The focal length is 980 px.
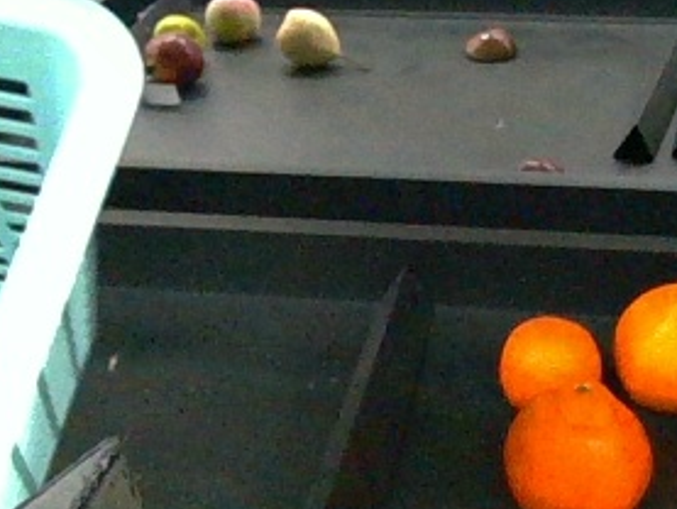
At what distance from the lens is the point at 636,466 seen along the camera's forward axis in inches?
24.02

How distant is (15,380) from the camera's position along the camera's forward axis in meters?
0.256

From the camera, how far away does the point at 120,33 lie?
1.020 feet

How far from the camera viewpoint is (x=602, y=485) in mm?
601

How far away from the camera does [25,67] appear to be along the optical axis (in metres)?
0.327

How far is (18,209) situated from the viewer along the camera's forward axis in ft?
1.339

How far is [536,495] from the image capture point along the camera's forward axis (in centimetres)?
62.1
